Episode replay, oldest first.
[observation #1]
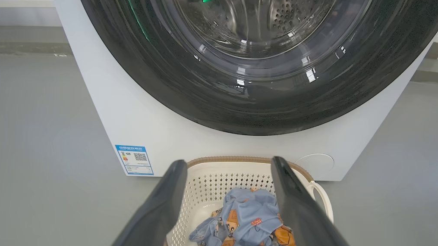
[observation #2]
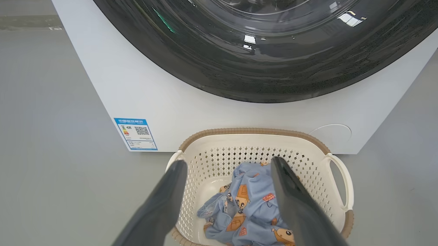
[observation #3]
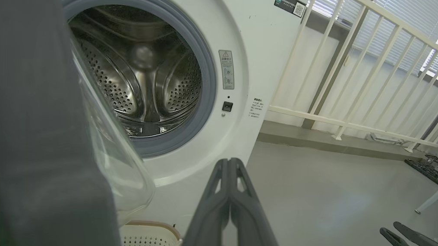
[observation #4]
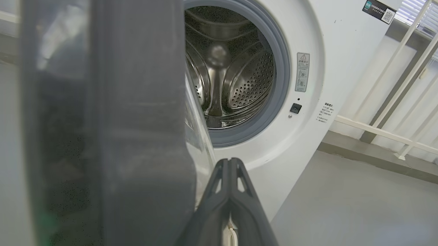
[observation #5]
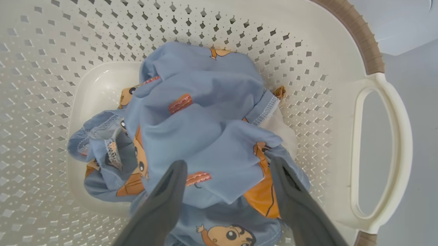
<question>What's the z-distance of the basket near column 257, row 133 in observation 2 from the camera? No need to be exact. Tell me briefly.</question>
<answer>Roughly 41 centimetres from the viewpoint.</answer>
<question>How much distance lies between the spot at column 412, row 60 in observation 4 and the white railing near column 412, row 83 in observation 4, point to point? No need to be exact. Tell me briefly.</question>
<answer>Estimated: 15 centimetres.</answer>
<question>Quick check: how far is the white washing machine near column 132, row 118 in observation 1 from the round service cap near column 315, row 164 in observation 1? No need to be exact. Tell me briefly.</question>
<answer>Straight line: 41 centimetres.</answer>
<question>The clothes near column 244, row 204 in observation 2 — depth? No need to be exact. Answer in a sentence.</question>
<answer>I'd say 35 centimetres.</answer>
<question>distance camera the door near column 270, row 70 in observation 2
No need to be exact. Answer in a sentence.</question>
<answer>It's roughly 30 centimetres from the lens.</answer>
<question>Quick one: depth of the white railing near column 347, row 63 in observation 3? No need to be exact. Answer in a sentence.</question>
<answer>That's 138 centimetres.</answer>
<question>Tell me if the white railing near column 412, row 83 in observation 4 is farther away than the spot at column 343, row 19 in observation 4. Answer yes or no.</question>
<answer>yes</answer>
